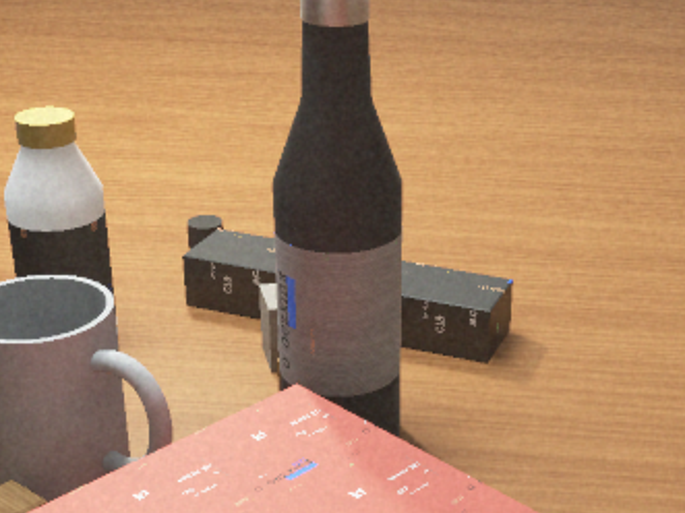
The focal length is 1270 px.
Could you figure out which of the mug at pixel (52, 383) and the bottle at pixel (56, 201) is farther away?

The bottle.

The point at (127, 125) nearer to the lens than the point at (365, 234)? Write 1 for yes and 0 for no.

0

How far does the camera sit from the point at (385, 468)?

52.3cm.

